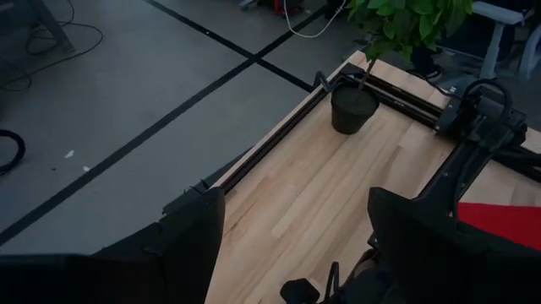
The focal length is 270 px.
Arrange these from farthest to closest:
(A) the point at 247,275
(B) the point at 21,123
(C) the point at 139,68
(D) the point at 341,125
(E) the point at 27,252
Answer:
(C) the point at 139,68 → (B) the point at 21,123 → (E) the point at 27,252 → (D) the point at 341,125 → (A) the point at 247,275

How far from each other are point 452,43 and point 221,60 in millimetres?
1703

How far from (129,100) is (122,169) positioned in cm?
61.9

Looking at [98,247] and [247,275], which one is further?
[98,247]

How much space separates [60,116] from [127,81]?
516 millimetres

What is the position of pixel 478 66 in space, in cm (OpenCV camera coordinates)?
(142.8, -61.4, 187.1)

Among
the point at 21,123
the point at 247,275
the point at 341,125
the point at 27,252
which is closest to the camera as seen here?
the point at 247,275

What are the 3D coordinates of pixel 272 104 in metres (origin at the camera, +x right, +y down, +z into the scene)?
(0.001, -0.377, 2.043)

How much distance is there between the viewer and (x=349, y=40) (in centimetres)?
260.6

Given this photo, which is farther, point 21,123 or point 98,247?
point 21,123

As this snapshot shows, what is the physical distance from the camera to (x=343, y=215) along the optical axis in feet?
2.017

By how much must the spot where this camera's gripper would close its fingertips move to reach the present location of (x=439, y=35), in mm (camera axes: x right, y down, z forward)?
(269, -218, 342)

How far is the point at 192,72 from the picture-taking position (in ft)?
7.302

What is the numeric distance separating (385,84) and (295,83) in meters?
1.411

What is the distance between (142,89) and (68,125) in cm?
54.4

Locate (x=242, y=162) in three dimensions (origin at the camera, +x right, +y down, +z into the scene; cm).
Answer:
(-7.4, 1.9, 67.2)

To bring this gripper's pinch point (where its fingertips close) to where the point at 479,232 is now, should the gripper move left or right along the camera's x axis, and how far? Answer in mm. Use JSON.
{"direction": "right", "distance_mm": 42}

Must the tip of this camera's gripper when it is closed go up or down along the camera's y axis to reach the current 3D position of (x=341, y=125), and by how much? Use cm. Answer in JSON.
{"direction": "up", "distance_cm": 9.7}

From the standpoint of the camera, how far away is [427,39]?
1.438 ft

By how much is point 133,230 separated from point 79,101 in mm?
1165

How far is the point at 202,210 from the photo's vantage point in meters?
0.083

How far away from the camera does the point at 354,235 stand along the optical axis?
1.935ft

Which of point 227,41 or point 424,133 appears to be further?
point 227,41

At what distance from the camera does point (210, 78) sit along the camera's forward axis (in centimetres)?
219.3

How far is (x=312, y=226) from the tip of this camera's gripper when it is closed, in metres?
0.513

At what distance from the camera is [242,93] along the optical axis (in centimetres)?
209.9

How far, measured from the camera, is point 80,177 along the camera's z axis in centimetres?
161.1
